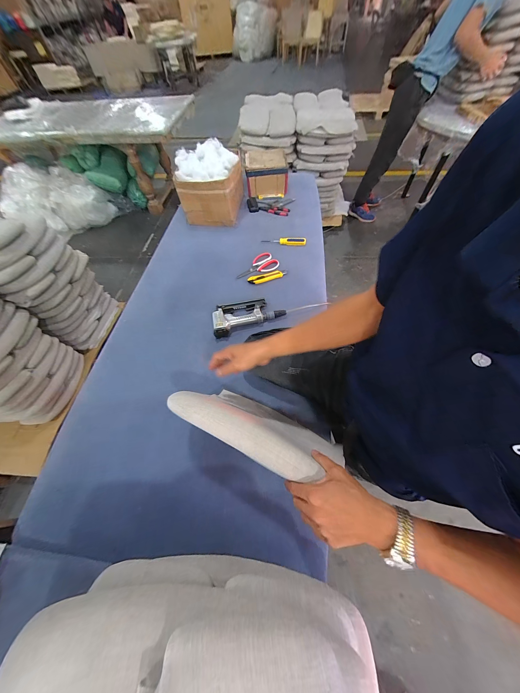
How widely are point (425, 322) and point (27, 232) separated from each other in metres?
1.605

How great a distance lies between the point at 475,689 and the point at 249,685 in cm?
142.2

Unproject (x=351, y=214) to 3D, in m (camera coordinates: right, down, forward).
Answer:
(0.926, -1.342, 2.220)

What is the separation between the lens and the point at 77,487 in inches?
20.80

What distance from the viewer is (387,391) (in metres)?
0.305

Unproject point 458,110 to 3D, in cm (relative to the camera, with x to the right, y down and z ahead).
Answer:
(133.1, -158.5, 146.5)

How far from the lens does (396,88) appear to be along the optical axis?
1516 mm

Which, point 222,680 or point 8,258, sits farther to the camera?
point 8,258

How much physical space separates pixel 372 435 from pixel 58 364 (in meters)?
1.640

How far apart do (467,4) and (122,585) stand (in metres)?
2.777

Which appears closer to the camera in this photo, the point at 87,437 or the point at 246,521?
the point at 246,521

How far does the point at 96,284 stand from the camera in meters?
1.521

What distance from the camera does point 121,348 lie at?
739 mm

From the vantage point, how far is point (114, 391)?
647 mm

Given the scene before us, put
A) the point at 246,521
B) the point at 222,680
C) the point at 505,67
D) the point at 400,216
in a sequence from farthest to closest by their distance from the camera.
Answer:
the point at 400,216, the point at 505,67, the point at 246,521, the point at 222,680

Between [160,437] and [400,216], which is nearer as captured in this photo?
[160,437]

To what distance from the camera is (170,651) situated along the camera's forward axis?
240 millimetres

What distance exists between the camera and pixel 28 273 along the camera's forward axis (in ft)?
3.594

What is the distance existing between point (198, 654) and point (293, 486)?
200mm

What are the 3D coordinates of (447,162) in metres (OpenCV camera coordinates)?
(1.418, -1.387, 1.649)

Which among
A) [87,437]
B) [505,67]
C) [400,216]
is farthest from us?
[400,216]

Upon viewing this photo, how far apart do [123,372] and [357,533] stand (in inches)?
27.69

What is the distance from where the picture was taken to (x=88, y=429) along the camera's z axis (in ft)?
1.936
